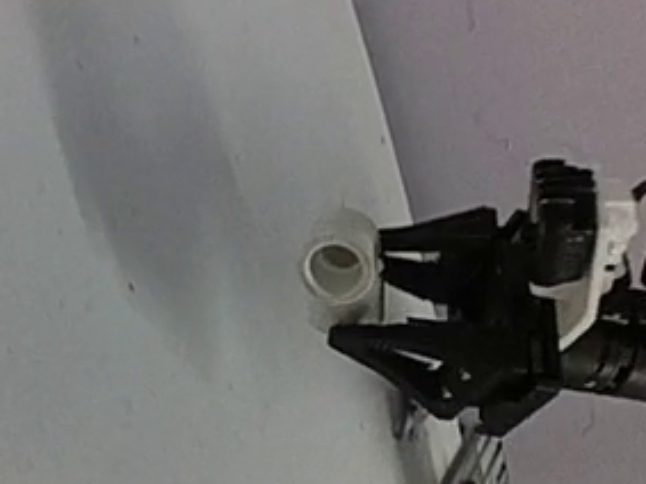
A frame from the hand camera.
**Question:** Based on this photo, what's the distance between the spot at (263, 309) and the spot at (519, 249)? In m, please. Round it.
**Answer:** 0.20

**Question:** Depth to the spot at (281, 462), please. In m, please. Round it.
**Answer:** 0.50

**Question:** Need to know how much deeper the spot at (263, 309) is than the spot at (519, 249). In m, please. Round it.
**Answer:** 0.14

